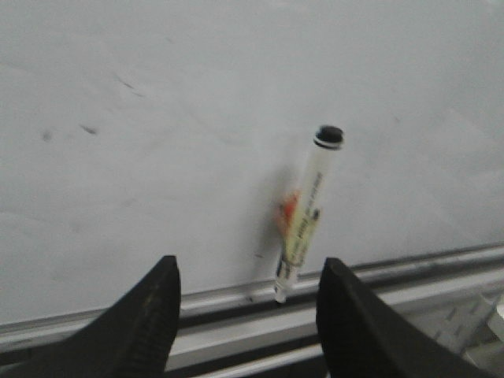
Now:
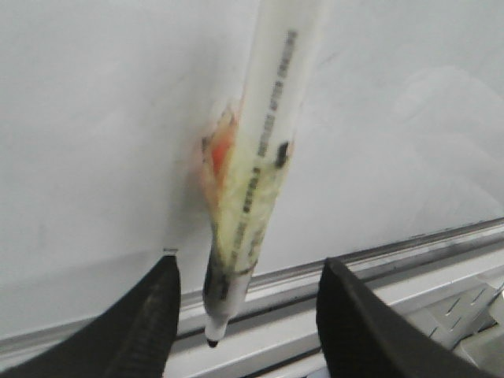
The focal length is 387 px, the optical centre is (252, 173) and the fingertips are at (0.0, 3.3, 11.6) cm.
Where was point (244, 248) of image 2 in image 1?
[297, 253]
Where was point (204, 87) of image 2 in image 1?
[282, 185]
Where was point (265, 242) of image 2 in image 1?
[308, 251]
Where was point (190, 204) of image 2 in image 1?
[271, 233]
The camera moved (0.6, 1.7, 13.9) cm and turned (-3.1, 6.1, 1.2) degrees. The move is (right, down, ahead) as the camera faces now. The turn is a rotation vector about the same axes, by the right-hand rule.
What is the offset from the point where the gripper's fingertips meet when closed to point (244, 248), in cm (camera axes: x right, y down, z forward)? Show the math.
Same point in image 1: (297, 253)
Lens distortion: small, but the parallax is too slight for a reliable depth
Depth by eye ≈ 10.1 cm
Right of the camera = (x − centre x) × depth ÷ focal length = (244 − 252) × 10.1 ÷ 387 = -0.2 cm
Down from the camera = (y − centre y) × depth ÷ focal length = (248 − 173) × 10.1 ÷ 387 = 2.0 cm
From the fingertips = (right, down, depth) − fingertips = (-0.2, 2.0, 10.1) − (0.0, 3.3, 11.6) = (-0.2, -1.3, -1.5) cm
Between the fingers? maybe
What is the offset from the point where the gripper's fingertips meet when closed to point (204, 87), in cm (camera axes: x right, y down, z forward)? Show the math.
Same point in image 1: (282, 185)
Lens distortion: small
Corrected for the turn = (282, 185) rotated by (3.1, -6.1, -1.2) degrees = (241, 164)
Disparity in y = 164 − 87 = 77 px
Pixels from centre = 164 − 173 = -9 px
Depth = (focal length × move down − pixels from centre × move ahead) ÷ disparity = (387 × 1.7 − (-9) × 13.9) ÷ 77 = (657.9 − (-125.1)) ÷ 77 = 783 ÷ 77 = 10.2 cm
Right of the camera = (x − centre x) × depth ÷ focal length = (204 − 252) × 10.2 ÷ 387 = -1.3 cm
Down from the camera = (y − centre y) × depth ÷ focal length = (87 − 173) × 10.2 ÷ 387 = -2.3 cm
From the fingertips = (right, down, depth) − fingertips = (-1.3, -2.3, 10.2) − (0.0, 3.3, 11.6) = (-1.3, -5.6, -1.4) cm
Between the fingers? no
